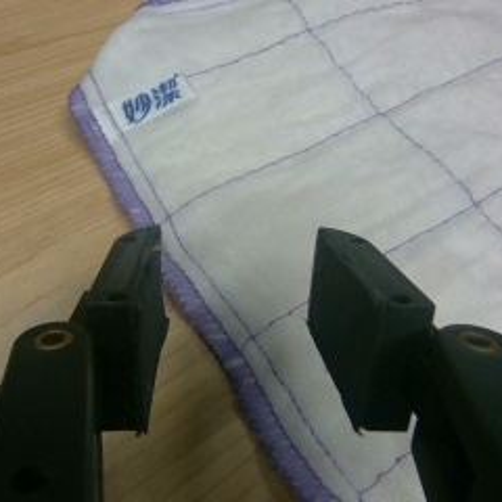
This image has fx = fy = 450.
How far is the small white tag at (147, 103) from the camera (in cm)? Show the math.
True size ≈ 3.1 cm
Opposite edges: (113, 118), (188, 86)
Size in the image = sqrt((188 - 113)^2 + (118 - 86)^2) = 82 px
Distance from the camera = focal length * true size / size in the image = 450 * 3.1 / 82 = 17.0 cm
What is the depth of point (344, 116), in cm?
16.2
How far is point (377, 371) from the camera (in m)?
0.07
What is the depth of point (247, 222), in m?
0.14
